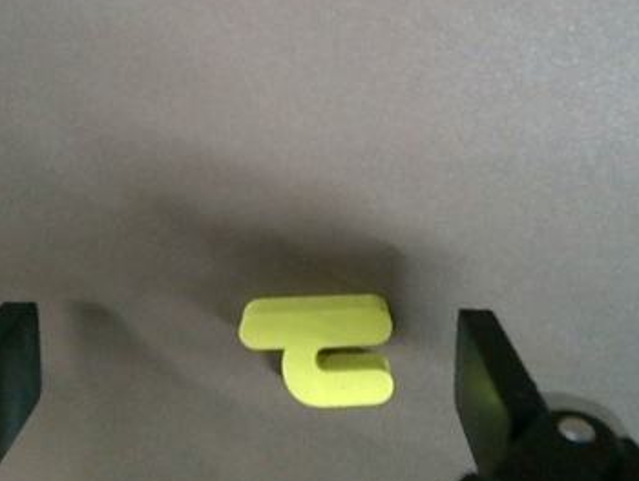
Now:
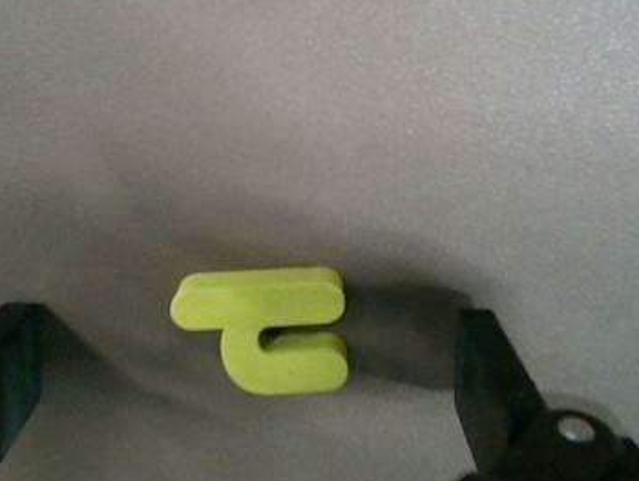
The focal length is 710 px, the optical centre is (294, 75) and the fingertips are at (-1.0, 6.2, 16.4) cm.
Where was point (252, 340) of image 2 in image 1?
[310, 360]
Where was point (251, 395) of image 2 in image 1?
[303, 405]
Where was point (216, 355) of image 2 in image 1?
[274, 369]
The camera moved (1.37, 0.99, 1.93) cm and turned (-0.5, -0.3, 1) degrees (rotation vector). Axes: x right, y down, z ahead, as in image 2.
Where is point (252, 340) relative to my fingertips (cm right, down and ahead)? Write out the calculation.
Match in image 1: (310, 360)
Lens distortion: small
Without the rotation = (310, 360) rotated by (0.5, 0.3, -1) degrees = (319, 353)
Shift in x = 319 − 252 = 67 px
Pixels from centre = 319 − 294 = 25 px
Depth = (focal length × move right − pixels from centre × move ahead) / shift = (710 × 1.37 − 25 × 1.93) / 67 = (972.7 − 48.25) / 67 = 924.45 / 67 = 13.8 cm
Right of the camera = (x − centre x) × depth / focal length = (252 − 294) × 13.8 / 710 = -0.8 cm
Down from the camera = (y − centre y) × depth / focal length = (340 − 75) × 13.8 / 710 = 5.2 cm
Offset = (right, down, depth) − fingertips = (-0.8, 5.2, 13.8) − (-1.0, 6.2, 16.4) = (0.2, -1.0, -2.6) cm
If I closed now, would that point be between the fingertips? maybe
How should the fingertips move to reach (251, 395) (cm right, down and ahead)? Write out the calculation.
Match in image 1: (303, 405)
Lens distortion: small
Without the rotation = (303, 405) rotated by (0.5, 0.3, -1) degrees = (312, 397)
Shift in x = 312 − 251 = 61 px
Pixels from centre = 312 − 294 = 18 px
Depth = (focal length × move right − pixels from centre × move ahead) / shift = (710 × 1.37 − 18 × 1.93) / 61 = (972.7 − 34.74) / 61 = 937.96 / 61 = 15.4 cm
Right of the camera = (x − centre x) × depth / focal length = (251 − 294) × 15.4 / 710 = -0.9 cm
Down from the camera = (y − centre y) × depth / focal length = (395 − 75) × 15.4 / 710 = 6.9 cm
Offset = (right, down, depth) − fingertips = (-0.9, 6.9, 15.4) − (-1.0, 6.2, 16.4) = (0.1, 0.7, -1.0) cm
If I closed now, would that point be between the fingertips? yes
